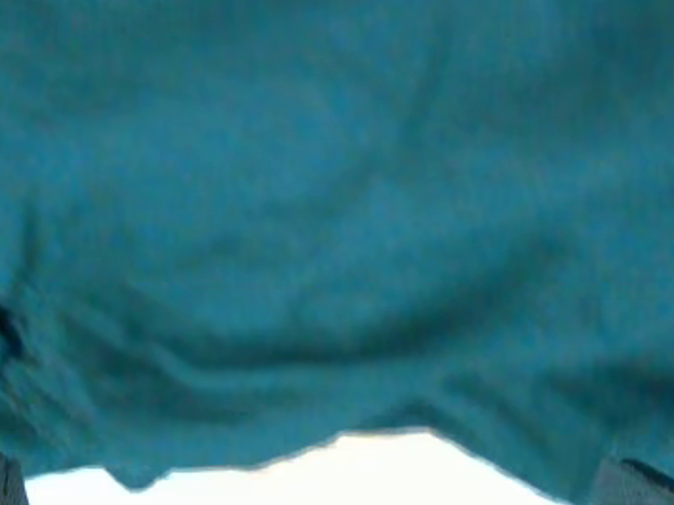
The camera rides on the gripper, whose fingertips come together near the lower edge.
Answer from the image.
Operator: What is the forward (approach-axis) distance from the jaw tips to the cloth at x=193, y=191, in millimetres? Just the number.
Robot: 163
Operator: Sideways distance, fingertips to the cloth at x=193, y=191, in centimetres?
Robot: 4.7 left
